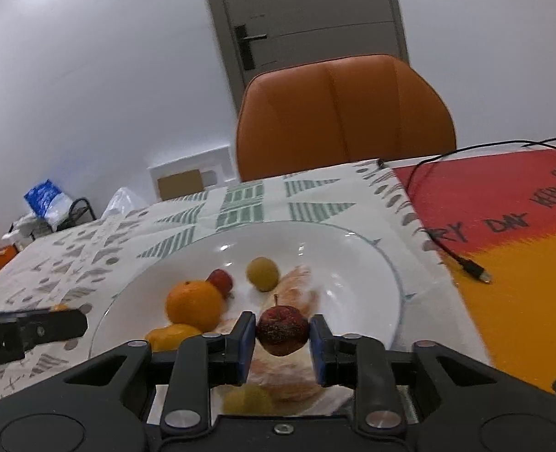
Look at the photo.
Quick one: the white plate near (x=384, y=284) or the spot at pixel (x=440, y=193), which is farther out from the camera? The spot at pixel (x=440, y=193)
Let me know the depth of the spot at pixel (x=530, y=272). Around 8.8 in
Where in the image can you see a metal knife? I can't spot any metal knife.
